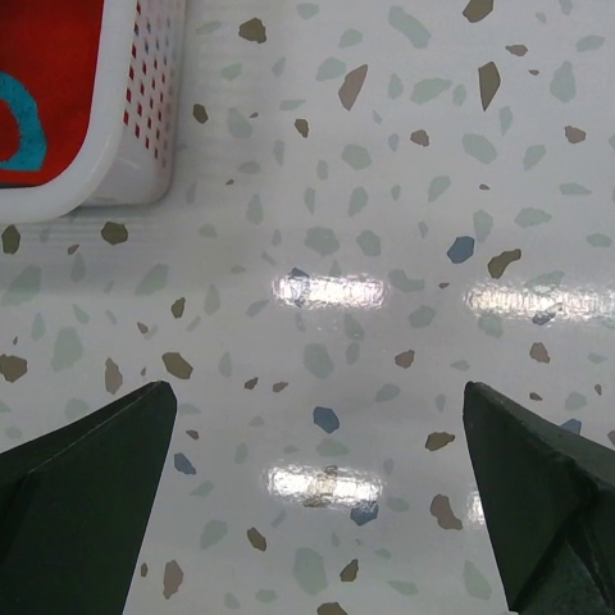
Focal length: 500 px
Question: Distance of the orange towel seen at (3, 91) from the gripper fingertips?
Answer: The gap is 0.265 m.

